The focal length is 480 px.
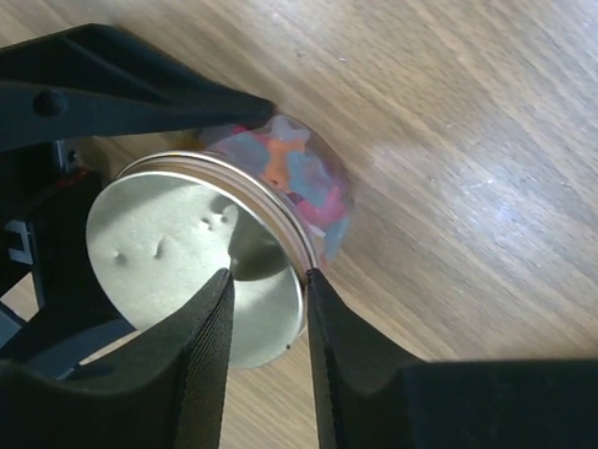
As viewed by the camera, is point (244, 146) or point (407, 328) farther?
point (407, 328)

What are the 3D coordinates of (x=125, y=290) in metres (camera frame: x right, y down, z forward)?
(-0.064, 0.024, 0.176)

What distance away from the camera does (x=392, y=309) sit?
0.752 ft

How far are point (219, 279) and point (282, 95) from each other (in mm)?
86

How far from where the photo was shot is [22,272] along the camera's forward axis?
0.661 feet

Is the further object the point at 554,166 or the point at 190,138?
the point at 190,138

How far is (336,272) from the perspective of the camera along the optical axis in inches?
8.97

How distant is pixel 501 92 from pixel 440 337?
119mm

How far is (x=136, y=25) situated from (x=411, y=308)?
0.563ft

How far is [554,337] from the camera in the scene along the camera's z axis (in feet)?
0.684

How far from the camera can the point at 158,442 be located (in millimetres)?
62

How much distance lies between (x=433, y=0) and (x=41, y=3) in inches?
6.41

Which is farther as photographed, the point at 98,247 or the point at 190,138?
the point at 190,138

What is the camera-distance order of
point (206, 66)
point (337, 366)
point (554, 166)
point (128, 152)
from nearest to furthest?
point (337, 366) → point (554, 166) → point (206, 66) → point (128, 152)

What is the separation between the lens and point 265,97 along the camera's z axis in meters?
0.191

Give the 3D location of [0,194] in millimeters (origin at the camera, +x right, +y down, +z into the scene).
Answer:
(-106, -11, 167)

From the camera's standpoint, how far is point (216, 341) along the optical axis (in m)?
0.111

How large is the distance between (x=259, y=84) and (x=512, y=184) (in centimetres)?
10.3

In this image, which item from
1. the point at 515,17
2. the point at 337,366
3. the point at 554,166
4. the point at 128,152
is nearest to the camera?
the point at 337,366

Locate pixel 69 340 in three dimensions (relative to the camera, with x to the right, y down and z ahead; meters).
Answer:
(-0.091, 0.046, 0.189)

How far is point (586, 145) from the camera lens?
16.3 cm

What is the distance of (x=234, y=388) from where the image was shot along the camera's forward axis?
1.005 feet

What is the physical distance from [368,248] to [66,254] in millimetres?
135
